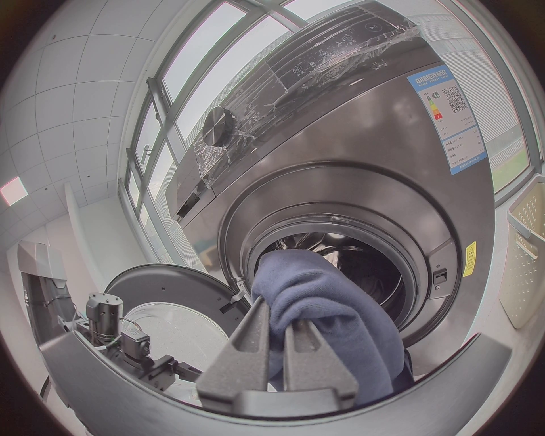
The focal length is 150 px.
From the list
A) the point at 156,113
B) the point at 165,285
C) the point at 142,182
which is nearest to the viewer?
the point at 165,285

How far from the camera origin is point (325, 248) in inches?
19.85

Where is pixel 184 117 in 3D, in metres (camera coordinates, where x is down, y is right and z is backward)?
(-1.097, -0.963, -1.265)

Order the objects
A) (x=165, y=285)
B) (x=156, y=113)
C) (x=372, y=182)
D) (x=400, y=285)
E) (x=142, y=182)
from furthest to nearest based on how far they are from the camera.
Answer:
(x=142, y=182)
(x=156, y=113)
(x=165, y=285)
(x=400, y=285)
(x=372, y=182)

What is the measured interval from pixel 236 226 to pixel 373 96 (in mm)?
273

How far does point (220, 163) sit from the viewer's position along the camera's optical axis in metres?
0.213

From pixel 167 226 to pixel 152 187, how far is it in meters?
0.722

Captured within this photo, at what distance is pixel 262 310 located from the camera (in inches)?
2.83

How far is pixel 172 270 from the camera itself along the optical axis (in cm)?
28.0

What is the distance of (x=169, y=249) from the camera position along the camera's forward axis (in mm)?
2355

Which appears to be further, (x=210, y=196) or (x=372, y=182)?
(x=210, y=196)

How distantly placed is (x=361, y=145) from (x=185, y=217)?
37.7 cm

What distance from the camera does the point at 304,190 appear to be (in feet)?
0.606

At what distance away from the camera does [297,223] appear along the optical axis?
204 millimetres

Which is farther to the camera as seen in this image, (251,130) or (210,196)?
(210,196)

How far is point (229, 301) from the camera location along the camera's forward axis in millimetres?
306

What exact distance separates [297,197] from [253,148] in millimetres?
87

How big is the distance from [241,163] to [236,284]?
29.2cm

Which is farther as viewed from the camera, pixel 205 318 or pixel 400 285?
pixel 205 318

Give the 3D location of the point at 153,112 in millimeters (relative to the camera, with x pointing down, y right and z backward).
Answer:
(-1313, -1482, -1272)

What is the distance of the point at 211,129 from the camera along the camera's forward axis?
0.624 feet

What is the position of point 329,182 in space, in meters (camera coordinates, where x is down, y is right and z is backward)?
(-0.042, 0.067, -0.166)

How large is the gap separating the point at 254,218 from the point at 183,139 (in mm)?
1734
